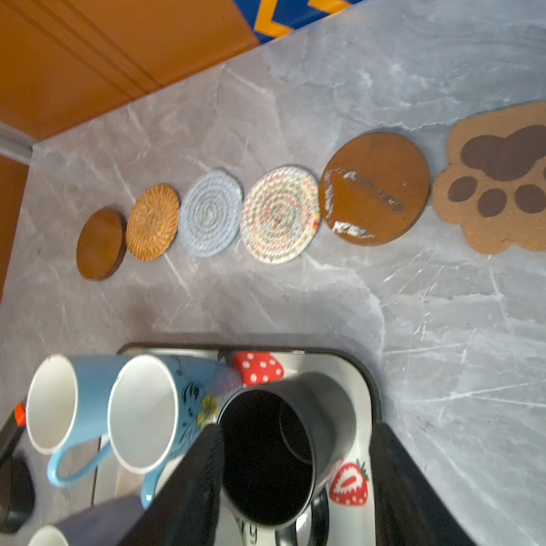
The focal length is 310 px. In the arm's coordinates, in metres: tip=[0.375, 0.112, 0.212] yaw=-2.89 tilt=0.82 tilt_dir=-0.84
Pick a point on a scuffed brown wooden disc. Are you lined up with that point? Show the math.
Scuffed brown wooden disc: pixel (373, 190)
Going straight down, the gripper lands at: (398, 377)
Offset right in the image ≈ -0.009 m
Offset up in the image ≈ 0.163 m
Image right, in the arm's axes = (cos(yaw), sin(yaw)) = (cos(-2.89), sin(-2.89)) = (-0.969, -0.249)
Image up, in the arm's axes = (-sin(yaw), cos(yaw)) = (0.249, -0.969)
Move = offset right * image right + offset up * image up = -0.009 * (-0.969, -0.249) + 0.163 * (0.249, -0.969) = (0.049, -0.156) m
Goal = tip + move = (0.375, 0.112) + (0.049, -0.156) = (0.424, -0.044) m
Distance to move = sqrt(0.049^2 + (-0.156)^2) = 0.164 m
Lined up (within 0.02 m)? 0.164 >= 0.02, so no
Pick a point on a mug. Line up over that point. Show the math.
Mug: pixel (58, 402)
Going straight down, the gripper lands at: (398, 377)
Offset right in the image ≈ -0.325 m
Offset up in the image ≈ -0.028 m
Image right, in the arm's axes = (cos(yaw), sin(yaw)) = (cos(-2.89), sin(-2.89)) = (-0.969, -0.249)
Image up, in the arm's axes = (-sin(yaw), cos(yaw)) = (0.249, -0.969)
Move = offset right * image right + offset up * image up = -0.325 * (-0.969, -0.249) + (-0.028) * (0.249, -0.969) = (0.308, 0.108) m
Goal = tip + move = (0.375, 0.112) + (0.308, 0.108) = (0.683, 0.220) m
Distance to move = sqrt(0.308^2 + 0.108^2) = 0.326 m
Lined up before moving (within 0.02 m)? 0.326 >= 0.02, so no
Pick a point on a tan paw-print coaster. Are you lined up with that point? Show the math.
Tan paw-print coaster: pixel (513, 186)
Going straight down, the gripper lands at: (398, 377)
Offset right in the image ≈ 0.104 m
Offset up in the image ≈ 0.145 m
Image right, in the arm's axes = (cos(yaw), sin(yaw)) = (cos(-2.89), sin(-2.89)) = (-0.969, -0.249)
Image up, in the arm's axes = (-sin(yaw), cos(yaw)) = (0.249, -0.969)
Move = offset right * image right + offset up * image up = 0.104 * (-0.969, -0.249) + 0.145 * (0.249, -0.969) = (-0.065, -0.166) m
Goal = tip + move = (0.375, 0.112) + (-0.065, -0.166) = (0.310, -0.054) m
Distance to move = sqrt((-0.065)^2 + (-0.166)^2) = 0.178 m
Lined up (within 0.02 m)? 0.178 >= 0.02, so no
